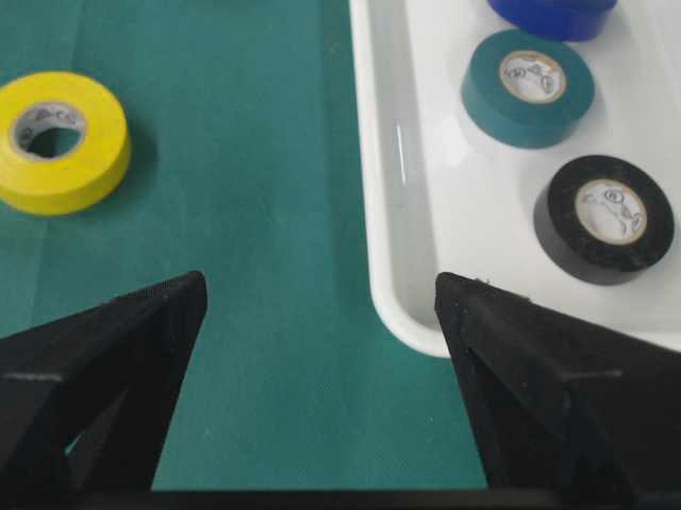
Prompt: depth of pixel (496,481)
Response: approximately 11.8 centimetres

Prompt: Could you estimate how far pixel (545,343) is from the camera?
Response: approximately 10.2 centimetres

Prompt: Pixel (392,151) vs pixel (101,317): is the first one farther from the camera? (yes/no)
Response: yes

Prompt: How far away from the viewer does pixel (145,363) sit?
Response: approximately 11.9 centimetres

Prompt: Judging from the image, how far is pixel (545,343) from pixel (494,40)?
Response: approximately 32.4 centimetres

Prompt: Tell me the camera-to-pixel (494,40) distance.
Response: approximately 38.9 centimetres

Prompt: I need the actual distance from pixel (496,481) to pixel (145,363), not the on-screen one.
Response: approximately 6.4 centimetres

